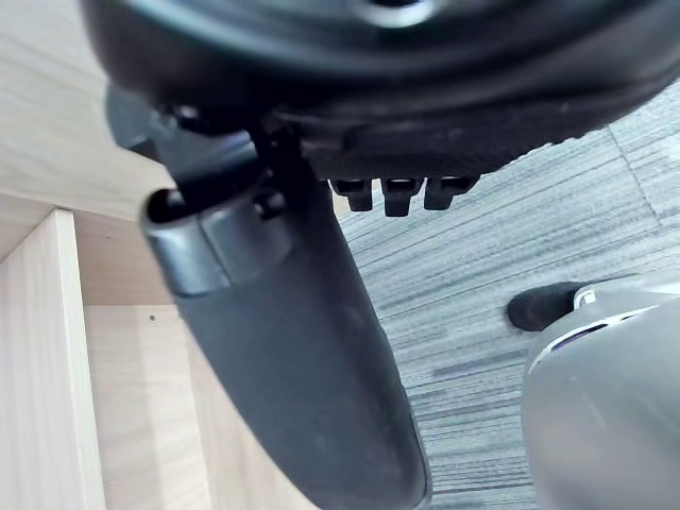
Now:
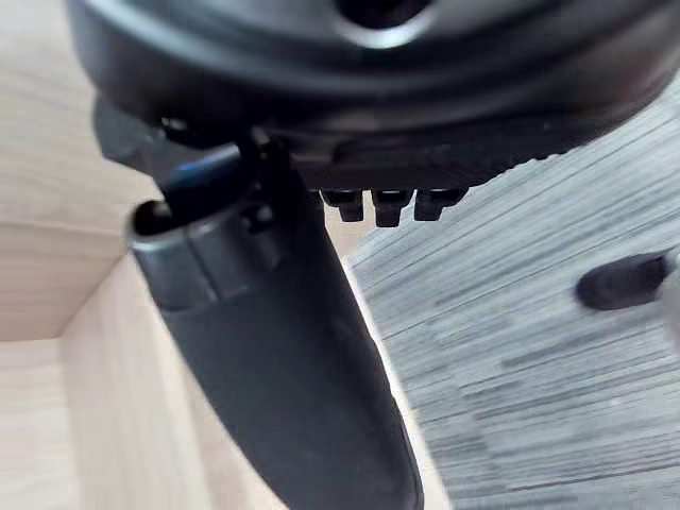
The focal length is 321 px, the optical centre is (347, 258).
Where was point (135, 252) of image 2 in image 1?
on the gripper
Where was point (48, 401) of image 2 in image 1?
out of view
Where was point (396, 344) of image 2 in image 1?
hidden
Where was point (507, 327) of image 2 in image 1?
[442, 338]
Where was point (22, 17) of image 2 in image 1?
out of view
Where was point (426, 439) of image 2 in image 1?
hidden
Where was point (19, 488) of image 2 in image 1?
out of view
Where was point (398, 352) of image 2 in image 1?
hidden
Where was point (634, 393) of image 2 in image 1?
hidden
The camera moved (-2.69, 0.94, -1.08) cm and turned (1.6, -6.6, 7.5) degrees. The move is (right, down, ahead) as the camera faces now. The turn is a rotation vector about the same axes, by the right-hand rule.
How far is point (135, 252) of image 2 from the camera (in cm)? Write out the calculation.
In image 1: it moves with the camera, so can't triangulate
Depth ≈ 5.0 cm
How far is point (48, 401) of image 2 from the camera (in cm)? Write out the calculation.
In image 1: out of view, so can't triangulate
Depth ≈ 53.0 cm
